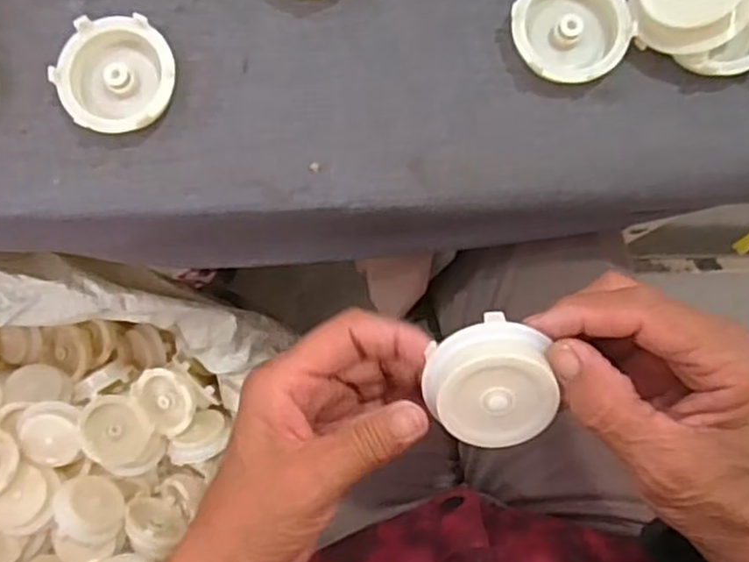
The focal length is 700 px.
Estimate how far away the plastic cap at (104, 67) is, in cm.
35.6
